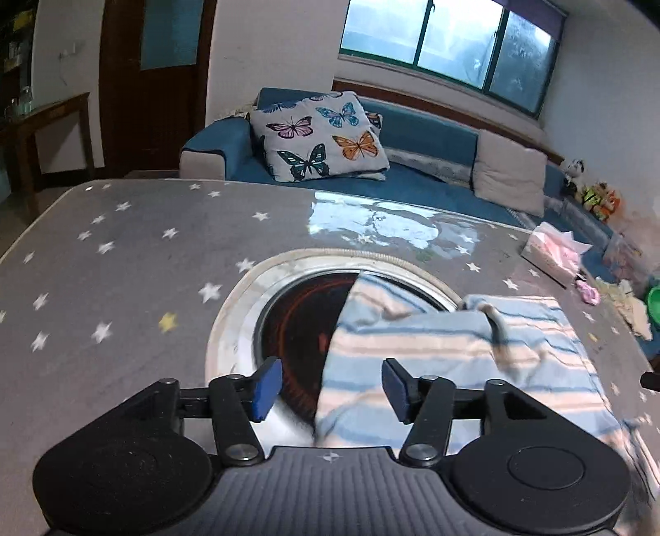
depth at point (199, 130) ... 1.67 m
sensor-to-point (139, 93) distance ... 1.54 m
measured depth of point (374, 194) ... 1.37 m
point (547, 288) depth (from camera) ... 0.46 m
